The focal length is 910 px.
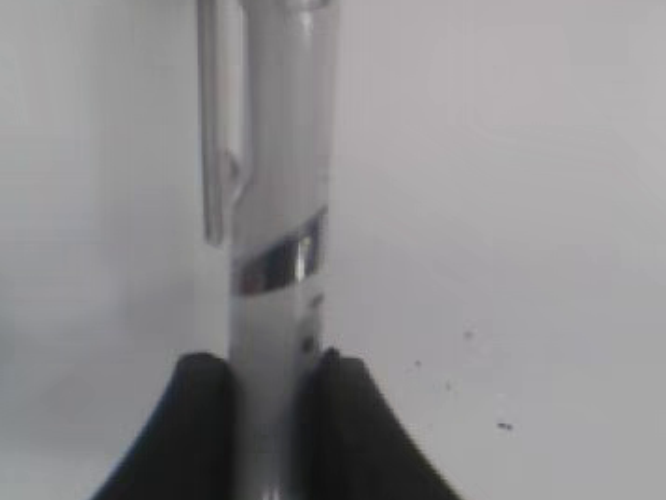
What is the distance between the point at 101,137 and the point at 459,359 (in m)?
0.073

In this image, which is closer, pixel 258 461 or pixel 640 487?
pixel 258 461

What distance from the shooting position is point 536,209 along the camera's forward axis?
159mm

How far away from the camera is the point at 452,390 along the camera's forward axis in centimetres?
16.8

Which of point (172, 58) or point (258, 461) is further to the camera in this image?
point (172, 58)

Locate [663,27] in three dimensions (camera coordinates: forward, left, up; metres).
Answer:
(0.152, -0.053, 0.036)

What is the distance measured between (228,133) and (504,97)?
45 millimetres

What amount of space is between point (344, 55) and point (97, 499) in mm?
83

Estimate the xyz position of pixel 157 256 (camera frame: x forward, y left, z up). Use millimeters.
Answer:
(148, 29, -1)

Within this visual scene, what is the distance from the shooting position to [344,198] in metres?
0.152

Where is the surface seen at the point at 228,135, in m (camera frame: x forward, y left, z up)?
(0.144, 0.017, 0.018)

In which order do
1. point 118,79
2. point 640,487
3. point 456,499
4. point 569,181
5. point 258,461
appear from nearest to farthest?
1. point 456,499
2. point 258,461
3. point 118,79
4. point 569,181
5. point 640,487

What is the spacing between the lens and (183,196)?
14.6 cm

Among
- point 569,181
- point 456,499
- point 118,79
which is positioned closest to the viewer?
point 456,499

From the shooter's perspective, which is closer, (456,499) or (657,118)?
(456,499)

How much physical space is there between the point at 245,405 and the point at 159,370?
0.050 m

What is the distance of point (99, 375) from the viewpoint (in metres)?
0.154

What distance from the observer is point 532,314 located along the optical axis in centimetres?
16.6

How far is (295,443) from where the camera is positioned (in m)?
0.111

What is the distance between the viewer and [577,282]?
165mm

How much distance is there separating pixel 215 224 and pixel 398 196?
1.21 inches

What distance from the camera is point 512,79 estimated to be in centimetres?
15.0

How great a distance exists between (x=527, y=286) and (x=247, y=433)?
71mm
